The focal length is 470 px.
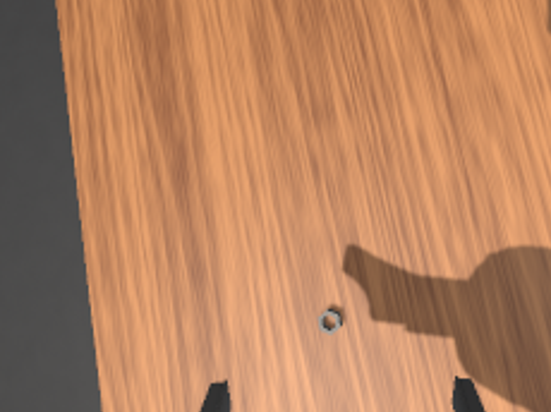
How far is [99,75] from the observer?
0.884 ft

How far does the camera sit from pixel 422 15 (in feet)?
0.680

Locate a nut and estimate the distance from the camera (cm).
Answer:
[324,326], 21.4 cm

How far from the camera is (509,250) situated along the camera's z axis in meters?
0.190

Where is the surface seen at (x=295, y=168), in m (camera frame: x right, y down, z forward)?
(0.011, -0.018, 0.226)

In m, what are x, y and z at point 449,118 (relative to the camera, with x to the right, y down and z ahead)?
(0.080, -0.040, 0.201)

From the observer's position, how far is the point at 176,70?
0.253 metres

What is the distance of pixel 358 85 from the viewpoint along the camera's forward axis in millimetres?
217

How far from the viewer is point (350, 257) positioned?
0.705 ft

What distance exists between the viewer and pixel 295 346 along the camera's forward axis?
0.222m

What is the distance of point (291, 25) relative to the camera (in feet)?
0.757
